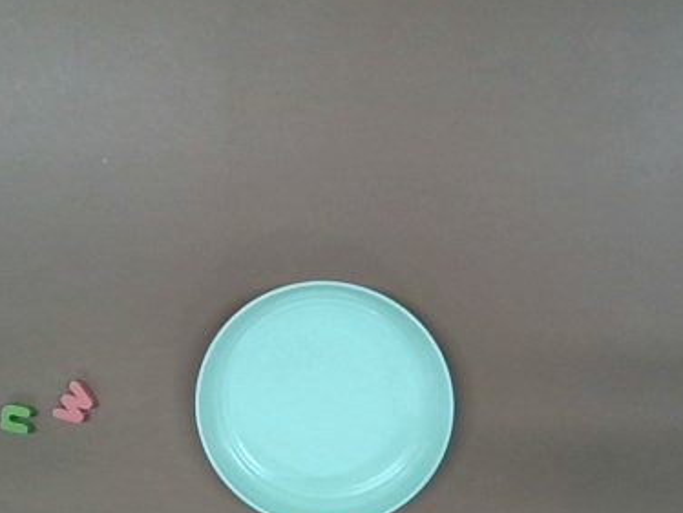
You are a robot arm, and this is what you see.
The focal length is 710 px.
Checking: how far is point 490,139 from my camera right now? The camera is 53.6 centimetres from point 490,139.
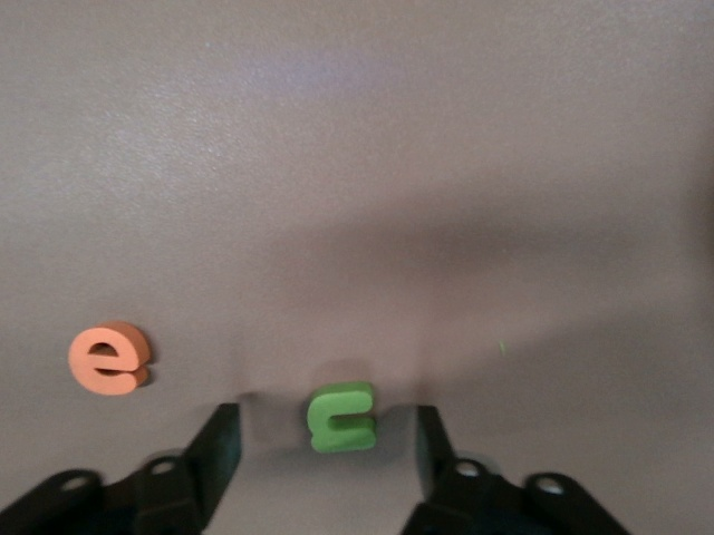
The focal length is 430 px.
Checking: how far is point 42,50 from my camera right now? The camera is 14.0 centimetres from point 42,50.
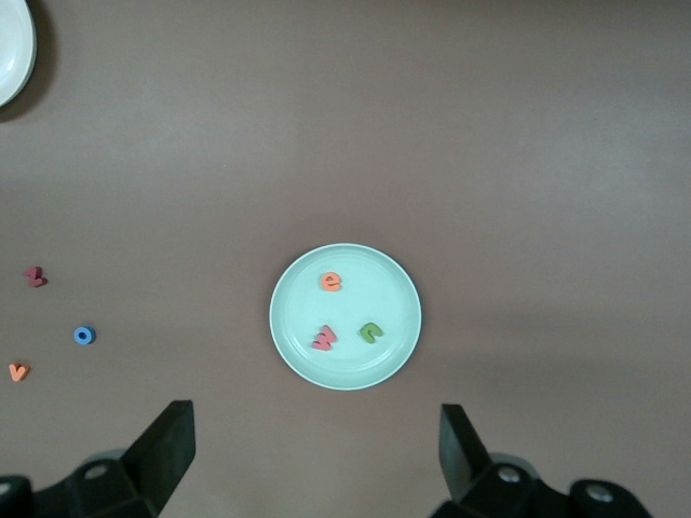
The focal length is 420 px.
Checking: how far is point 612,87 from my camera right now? The camera is 51.7 centimetres from point 612,87.
